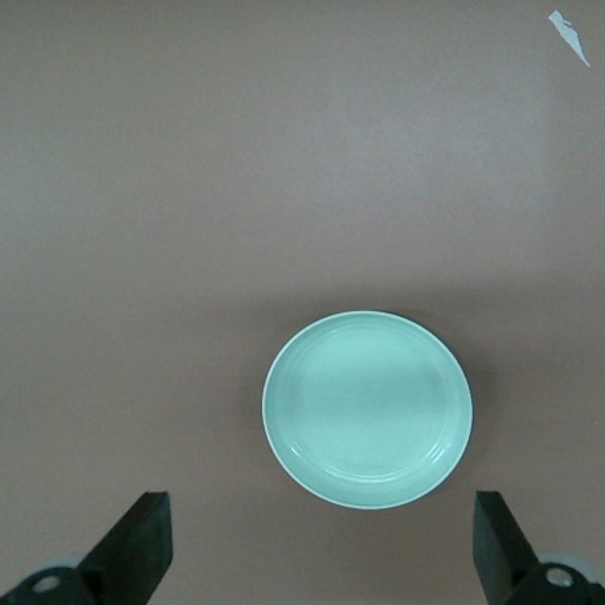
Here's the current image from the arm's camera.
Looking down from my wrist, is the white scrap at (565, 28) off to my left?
no
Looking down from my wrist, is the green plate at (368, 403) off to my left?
no
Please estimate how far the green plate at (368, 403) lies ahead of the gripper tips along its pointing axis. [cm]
33.1 cm ahead.
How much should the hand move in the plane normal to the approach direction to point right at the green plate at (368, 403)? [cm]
Move 2.2 cm to the right and 5.8 cm down.
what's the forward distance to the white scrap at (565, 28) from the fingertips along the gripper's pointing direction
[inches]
Looks like 11.5 in.
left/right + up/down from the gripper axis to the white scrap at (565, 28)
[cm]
The in-plane displacement from the gripper axis to the white scrap at (565, 28) amounts to 18.7 cm to the right and 27.5 cm up.
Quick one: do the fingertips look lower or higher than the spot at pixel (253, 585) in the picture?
In the picture, the fingertips appear higher than the spot at pixel (253, 585).
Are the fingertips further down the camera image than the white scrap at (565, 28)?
Yes.
